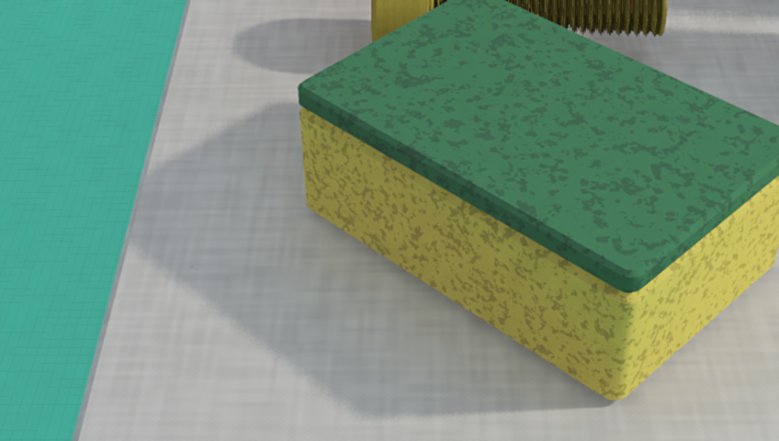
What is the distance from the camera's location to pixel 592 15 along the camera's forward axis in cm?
36.8

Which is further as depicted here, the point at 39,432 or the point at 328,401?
the point at 39,432

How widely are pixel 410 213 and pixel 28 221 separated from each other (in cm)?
141.0

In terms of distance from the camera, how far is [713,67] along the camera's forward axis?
37.5 cm

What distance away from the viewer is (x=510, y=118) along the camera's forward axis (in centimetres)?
29.2

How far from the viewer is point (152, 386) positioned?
28.3 centimetres

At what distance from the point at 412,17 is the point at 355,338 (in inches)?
4.29

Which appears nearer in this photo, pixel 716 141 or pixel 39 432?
pixel 716 141

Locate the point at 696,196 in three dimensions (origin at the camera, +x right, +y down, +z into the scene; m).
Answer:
(0.064, -0.005, 0.269)

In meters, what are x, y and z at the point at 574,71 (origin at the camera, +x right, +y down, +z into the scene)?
(0.044, -0.035, 0.306)

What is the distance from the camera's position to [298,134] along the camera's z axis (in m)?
0.353

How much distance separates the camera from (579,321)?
0.882ft

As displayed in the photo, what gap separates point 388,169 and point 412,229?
15 millimetres

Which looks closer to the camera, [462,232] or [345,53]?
[462,232]

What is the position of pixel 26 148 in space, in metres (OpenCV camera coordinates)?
(-0.489, -0.097, 1.748)

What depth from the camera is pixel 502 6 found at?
0.330 m

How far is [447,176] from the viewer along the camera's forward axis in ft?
0.911

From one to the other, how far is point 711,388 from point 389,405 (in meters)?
0.069

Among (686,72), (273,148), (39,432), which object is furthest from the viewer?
(39,432)

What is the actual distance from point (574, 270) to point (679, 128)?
0.156 ft

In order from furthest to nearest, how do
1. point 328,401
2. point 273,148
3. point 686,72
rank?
1. point 686,72
2. point 273,148
3. point 328,401

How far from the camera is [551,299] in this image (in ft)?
0.893
